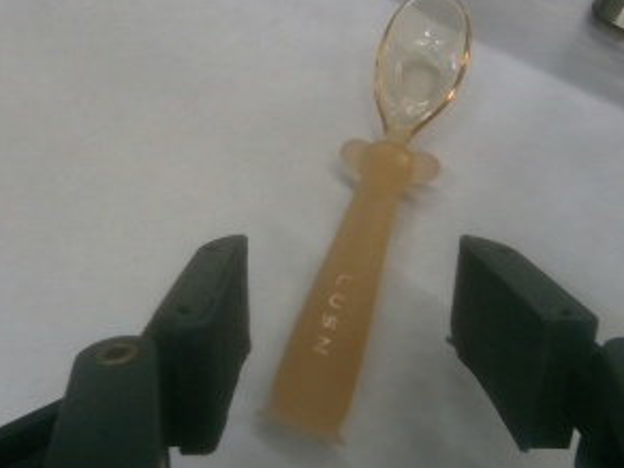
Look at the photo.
[request] The amber plastic spoon seen at (360, 302) — depth? Use cm.
[reply] 11.2
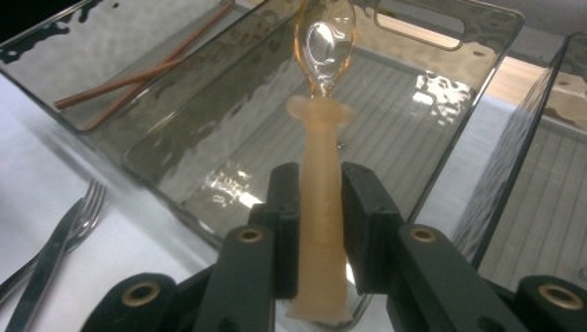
[request] The pale orange plastic spoon seen at (323, 172) — depth? Use cm.
[reply] 8.6
